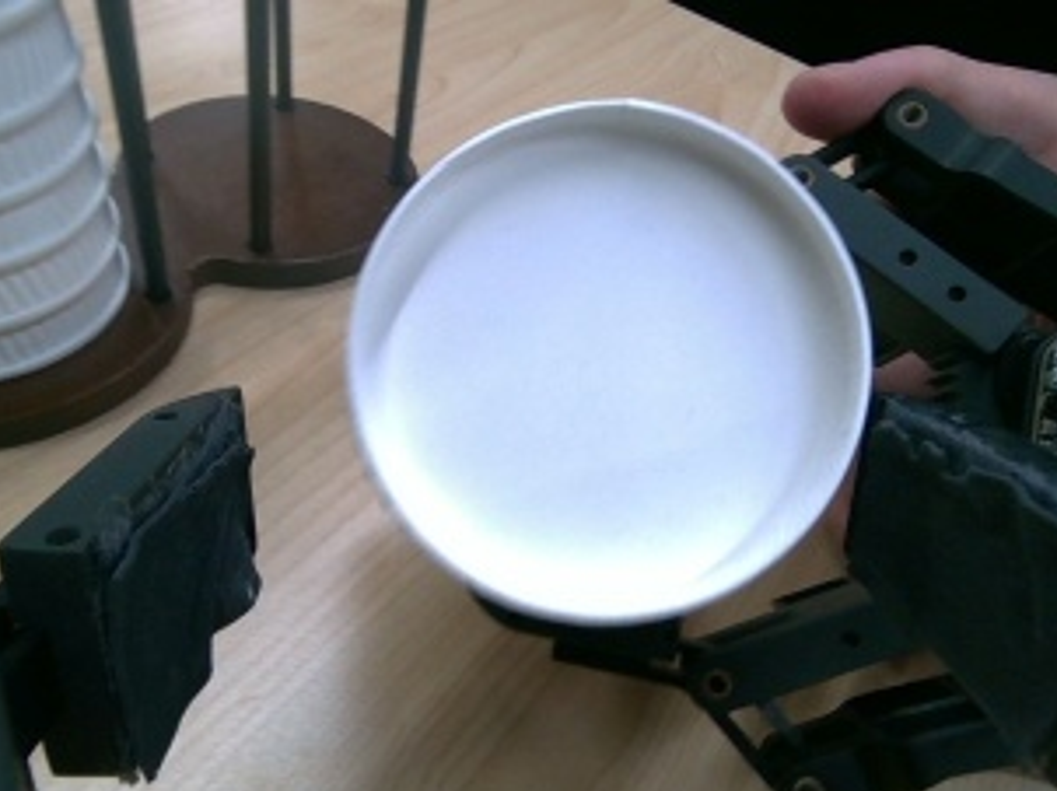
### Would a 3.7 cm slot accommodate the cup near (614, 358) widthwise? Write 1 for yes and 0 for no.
0

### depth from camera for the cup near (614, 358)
~3.6 in

